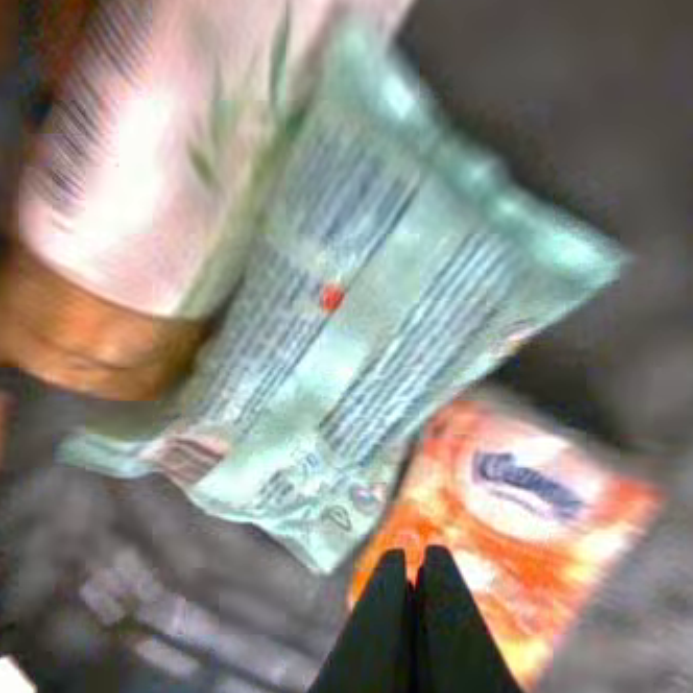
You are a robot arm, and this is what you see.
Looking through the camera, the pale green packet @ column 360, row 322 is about 15cm away.
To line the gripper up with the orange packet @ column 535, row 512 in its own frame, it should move 3cm right and 4cm down.
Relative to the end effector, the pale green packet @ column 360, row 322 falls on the left.
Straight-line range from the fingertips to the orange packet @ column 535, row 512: 8cm.
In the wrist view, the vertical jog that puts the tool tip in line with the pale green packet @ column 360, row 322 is 1cm up.
